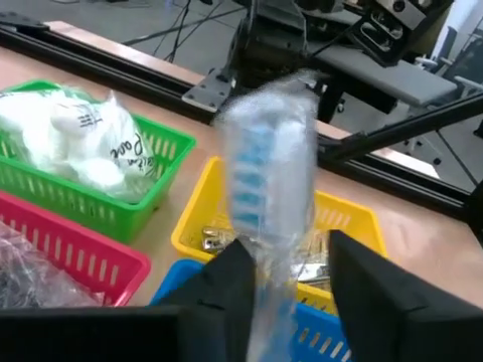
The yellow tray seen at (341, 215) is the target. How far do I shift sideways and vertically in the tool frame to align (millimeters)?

right: 60 mm, down: 68 mm

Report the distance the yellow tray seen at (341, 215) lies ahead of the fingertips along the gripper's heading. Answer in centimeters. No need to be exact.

16 cm

